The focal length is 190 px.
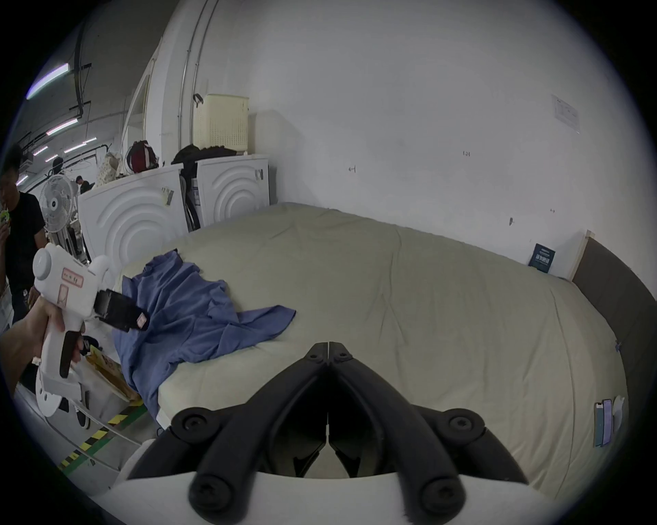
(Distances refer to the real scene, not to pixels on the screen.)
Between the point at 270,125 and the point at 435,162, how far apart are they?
1.203 meters

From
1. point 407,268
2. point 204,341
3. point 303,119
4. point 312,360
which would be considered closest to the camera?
point 312,360

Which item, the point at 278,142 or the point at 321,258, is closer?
the point at 321,258

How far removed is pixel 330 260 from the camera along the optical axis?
56.4 centimetres

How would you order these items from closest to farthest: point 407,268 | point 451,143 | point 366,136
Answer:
1. point 407,268
2. point 451,143
3. point 366,136

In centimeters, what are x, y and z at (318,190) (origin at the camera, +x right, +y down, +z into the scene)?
(-7.4, -52.6, 134.8)

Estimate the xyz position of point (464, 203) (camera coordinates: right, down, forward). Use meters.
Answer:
(0.715, -0.314, 0.829)

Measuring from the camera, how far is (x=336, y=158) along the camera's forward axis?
1.171m

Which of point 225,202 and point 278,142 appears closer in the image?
point 225,202

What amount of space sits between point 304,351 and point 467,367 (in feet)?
0.980

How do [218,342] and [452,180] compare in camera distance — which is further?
[452,180]

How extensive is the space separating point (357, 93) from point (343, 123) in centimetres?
22.7

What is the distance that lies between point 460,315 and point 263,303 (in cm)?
45.0

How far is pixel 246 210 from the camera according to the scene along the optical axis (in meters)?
1.009

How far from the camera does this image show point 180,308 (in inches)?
13.60

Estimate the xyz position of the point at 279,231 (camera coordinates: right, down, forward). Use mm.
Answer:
(-195, -122, 743)

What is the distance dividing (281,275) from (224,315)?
0.610ft

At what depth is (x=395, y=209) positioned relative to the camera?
109.0 centimetres

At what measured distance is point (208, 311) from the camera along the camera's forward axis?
35.5 cm

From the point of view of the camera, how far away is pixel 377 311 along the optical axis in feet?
1.284

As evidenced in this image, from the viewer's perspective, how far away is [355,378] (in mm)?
72

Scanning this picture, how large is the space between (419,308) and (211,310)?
454 millimetres

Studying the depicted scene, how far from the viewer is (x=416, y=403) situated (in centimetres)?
21.8
